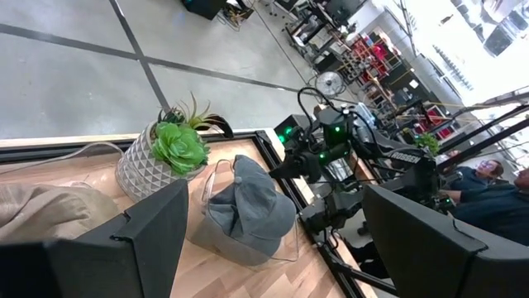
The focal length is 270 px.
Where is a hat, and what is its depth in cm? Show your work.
Location: (250, 210)
Edge pixels: (225, 255), (271, 179)
Apparent size = sqrt((271 - 225)^2 + (255 - 179)^2) = 89 px
True size: about 20.1 cm
Depth = focal length * true size / apparent size = 270 * 20.1 / 89 = 61.0 cm
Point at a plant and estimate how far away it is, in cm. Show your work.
Location: (180, 150)
Edge pixels: (153, 144), (207, 153)
Apparent size = sqrt((207 - 153)^2 + (153 - 144)^2) = 55 px
True size: about 9.7 cm
Depth = focal length * true size / apparent size = 270 * 9.7 / 55 = 47.6 cm
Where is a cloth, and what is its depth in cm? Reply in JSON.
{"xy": [46, 211], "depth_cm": 32.7}
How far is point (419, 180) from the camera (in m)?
0.71
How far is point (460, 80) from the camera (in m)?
4.53
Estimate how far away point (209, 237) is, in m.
0.58
